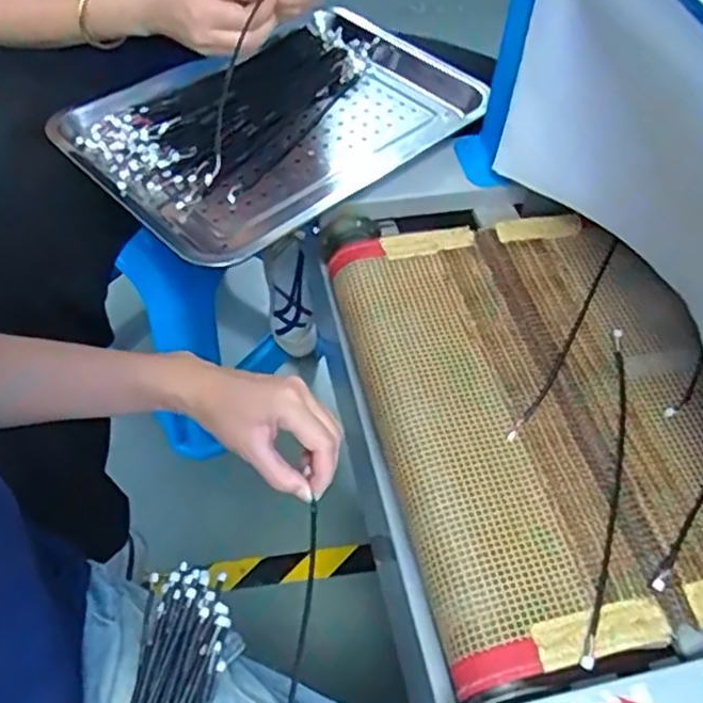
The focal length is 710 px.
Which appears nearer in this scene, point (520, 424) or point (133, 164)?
point (520, 424)

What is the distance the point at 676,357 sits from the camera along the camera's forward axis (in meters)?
0.603

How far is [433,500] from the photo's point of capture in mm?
528

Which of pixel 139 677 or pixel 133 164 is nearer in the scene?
pixel 139 677

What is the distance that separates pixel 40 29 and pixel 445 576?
654mm

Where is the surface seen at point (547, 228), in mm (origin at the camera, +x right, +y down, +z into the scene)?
(191, -119, 693)

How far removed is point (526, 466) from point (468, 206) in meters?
0.308

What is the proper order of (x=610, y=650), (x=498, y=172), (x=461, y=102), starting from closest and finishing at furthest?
(x=610, y=650), (x=498, y=172), (x=461, y=102)

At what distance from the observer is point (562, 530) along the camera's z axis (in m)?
0.502

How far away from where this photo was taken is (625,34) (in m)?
0.507

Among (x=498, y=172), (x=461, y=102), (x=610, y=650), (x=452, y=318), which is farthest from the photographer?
(x=461, y=102)

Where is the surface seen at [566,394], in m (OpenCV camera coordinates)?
(0.176, 0.035, 0.581)

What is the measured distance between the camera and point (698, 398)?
57.8cm

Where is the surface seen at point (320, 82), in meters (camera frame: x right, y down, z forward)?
(-0.035, -0.304, 0.807)

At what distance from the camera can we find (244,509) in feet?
3.740

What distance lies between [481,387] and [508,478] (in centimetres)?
8.1

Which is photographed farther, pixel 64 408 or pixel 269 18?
pixel 269 18

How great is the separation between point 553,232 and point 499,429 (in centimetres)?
23.9

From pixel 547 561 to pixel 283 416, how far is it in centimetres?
21.1

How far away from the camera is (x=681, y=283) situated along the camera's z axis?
53.0 cm

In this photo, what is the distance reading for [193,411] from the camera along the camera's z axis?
1.546 ft

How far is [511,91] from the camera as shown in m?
0.687

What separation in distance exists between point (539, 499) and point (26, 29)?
0.671m
